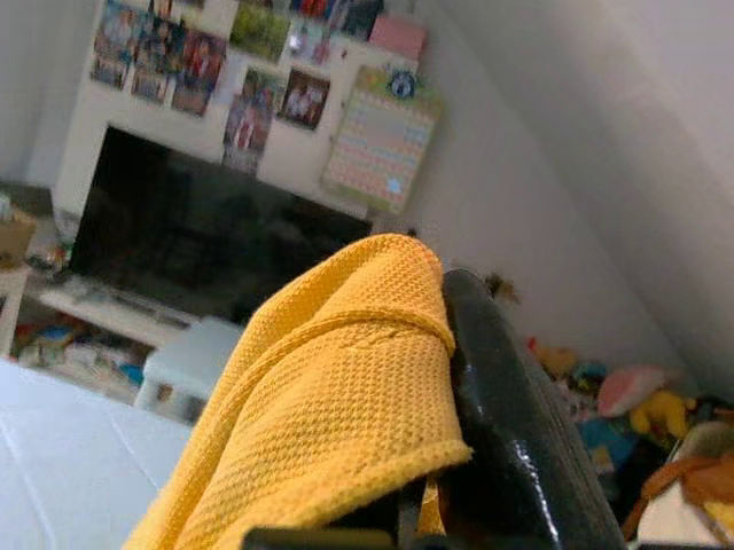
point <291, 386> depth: 6.4 centimeters
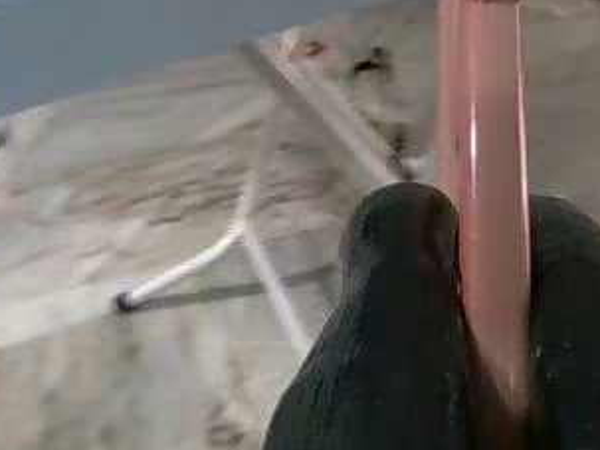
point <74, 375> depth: 119.8 centimeters
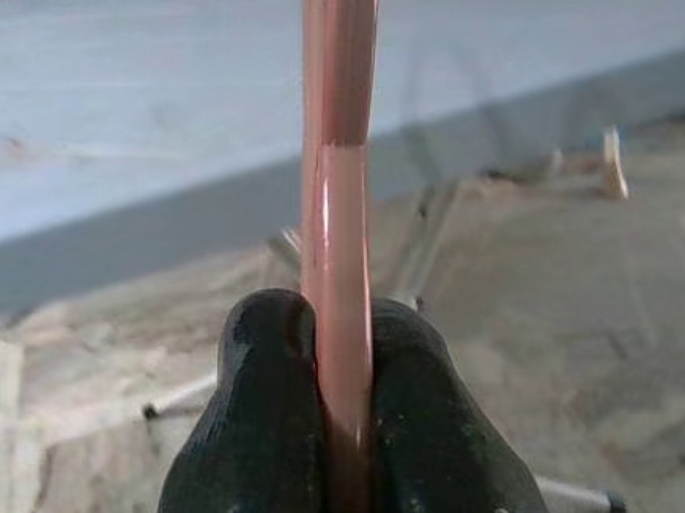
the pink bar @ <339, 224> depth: 8.3 centimeters
